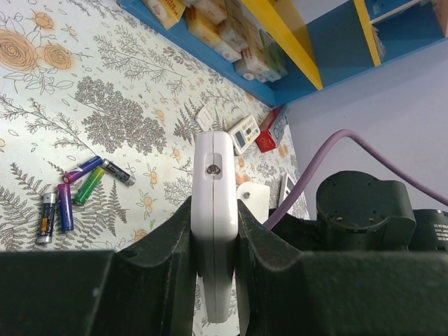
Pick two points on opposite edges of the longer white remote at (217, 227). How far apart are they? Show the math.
Real span ≈ 1.6 cm
Edges: (191, 227), (237, 227)
Apparent span = 237 - 191 = 46 px
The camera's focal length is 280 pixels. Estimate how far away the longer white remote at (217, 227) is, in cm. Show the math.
Depth = focal length · real span / apparent span = 280 · 1.6 / 46 = 9.7 cm
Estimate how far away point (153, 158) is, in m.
0.36
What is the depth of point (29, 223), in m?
0.23
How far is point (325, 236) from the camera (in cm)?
23.6
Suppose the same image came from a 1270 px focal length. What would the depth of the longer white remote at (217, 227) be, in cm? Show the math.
Depth = focal length · real span / apparent span = 1270 · 1.6 / 46 = 44.2 cm
